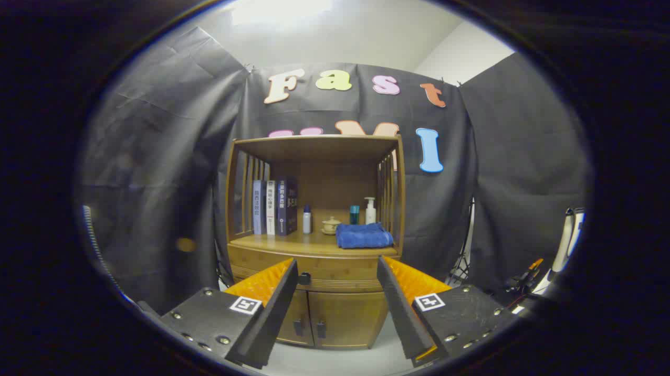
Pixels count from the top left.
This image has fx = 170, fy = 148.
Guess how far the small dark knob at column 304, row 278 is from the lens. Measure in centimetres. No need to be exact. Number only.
41
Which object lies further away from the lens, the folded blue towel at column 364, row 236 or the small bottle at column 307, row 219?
small bottle
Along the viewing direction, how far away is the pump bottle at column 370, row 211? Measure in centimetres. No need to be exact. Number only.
73
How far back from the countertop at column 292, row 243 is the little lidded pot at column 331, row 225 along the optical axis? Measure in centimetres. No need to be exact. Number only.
14
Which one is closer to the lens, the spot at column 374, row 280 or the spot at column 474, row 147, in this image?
spot at column 374, row 280
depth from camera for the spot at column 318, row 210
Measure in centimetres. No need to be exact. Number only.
83
